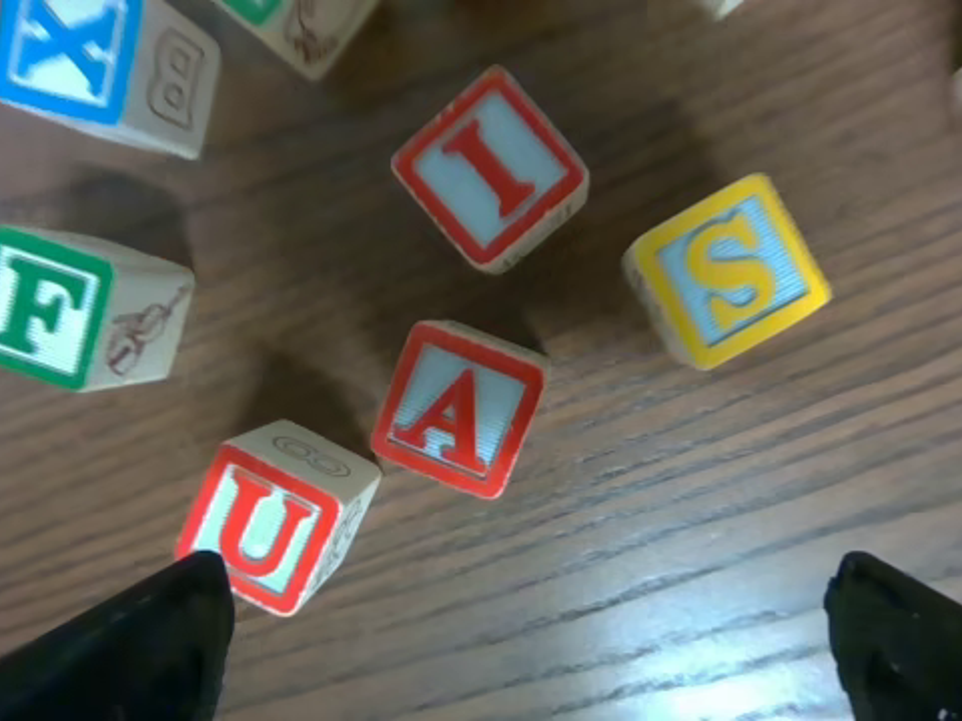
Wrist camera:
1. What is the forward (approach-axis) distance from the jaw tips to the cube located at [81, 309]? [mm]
60 mm
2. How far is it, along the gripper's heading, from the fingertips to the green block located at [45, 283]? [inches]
2.5 in
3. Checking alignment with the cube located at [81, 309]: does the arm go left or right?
left
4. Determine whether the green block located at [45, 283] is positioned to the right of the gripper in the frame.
nope
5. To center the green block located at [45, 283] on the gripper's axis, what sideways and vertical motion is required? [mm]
left: 104 mm, up: 26 mm
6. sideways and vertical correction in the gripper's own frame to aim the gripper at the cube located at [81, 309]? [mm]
left: 96 mm, up: 21 mm
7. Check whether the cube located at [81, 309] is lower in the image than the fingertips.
nope
